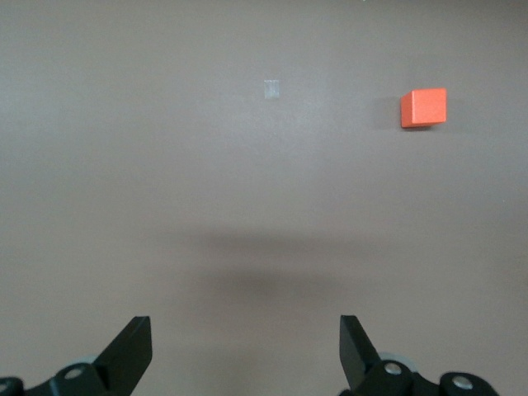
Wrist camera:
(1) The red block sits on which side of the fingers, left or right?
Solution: Right
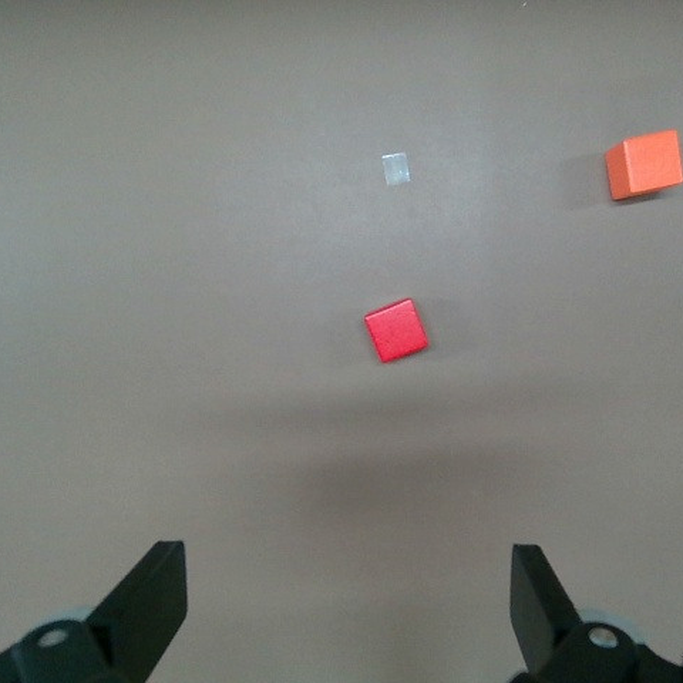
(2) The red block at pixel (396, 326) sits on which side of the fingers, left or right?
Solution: Right
